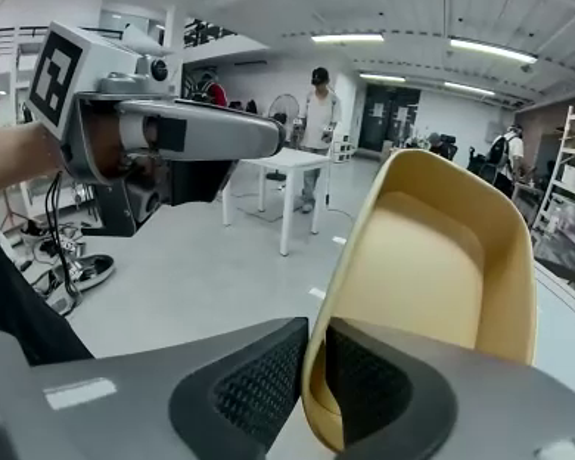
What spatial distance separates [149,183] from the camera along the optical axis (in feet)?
0.519

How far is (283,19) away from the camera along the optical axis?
2980 mm

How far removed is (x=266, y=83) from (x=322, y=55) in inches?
65.14

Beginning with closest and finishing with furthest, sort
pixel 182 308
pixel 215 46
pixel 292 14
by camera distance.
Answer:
pixel 182 308 → pixel 292 14 → pixel 215 46

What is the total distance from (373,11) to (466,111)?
416.6 cm

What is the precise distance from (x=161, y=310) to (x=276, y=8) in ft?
13.873

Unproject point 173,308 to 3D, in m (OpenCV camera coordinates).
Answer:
(-0.701, 0.486, 1.296)

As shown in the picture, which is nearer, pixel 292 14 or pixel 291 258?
pixel 291 258

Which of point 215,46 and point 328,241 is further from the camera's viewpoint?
point 215,46

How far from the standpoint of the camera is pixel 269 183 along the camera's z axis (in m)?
3.456

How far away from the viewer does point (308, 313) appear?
1.355 meters

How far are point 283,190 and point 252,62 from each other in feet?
14.756

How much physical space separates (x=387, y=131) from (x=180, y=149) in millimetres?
6377

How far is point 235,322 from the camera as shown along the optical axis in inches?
49.76

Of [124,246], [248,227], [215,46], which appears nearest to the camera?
[124,246]

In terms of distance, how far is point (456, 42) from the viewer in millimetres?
1845

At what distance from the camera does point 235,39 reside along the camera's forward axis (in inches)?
179.29

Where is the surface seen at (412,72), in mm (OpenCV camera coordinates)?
(3033, -3901, 4205)

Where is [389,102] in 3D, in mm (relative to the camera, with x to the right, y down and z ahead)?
(2689, -3402, 4967)

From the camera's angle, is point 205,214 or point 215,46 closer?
point 205,214

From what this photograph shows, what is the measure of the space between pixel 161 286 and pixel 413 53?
5.684 m

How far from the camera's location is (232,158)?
5.25 inches

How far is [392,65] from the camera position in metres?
4.321
